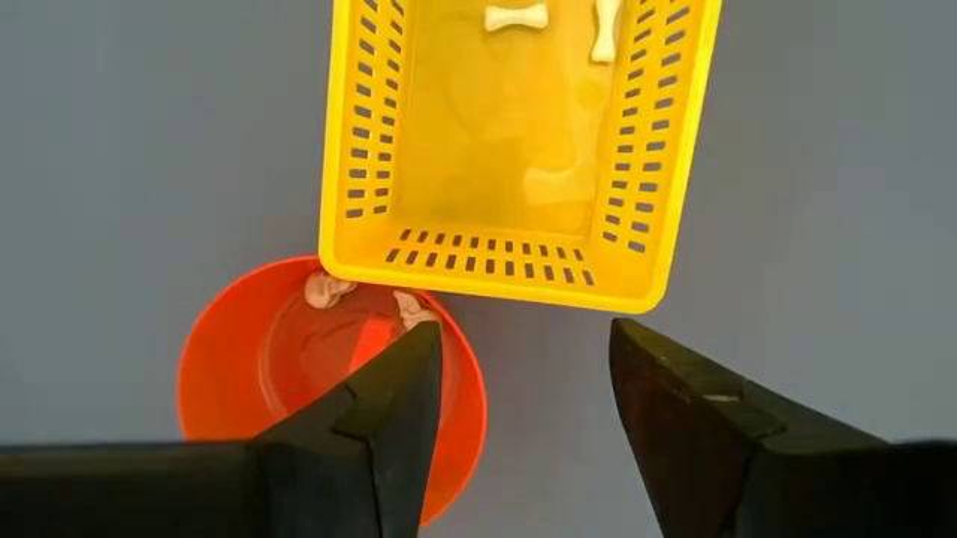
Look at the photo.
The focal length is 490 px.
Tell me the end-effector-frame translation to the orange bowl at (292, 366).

left 9.5 cm, down 6.5 cm, forward 9.6 cm

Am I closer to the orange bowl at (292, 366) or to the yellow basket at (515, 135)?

the yellow basket

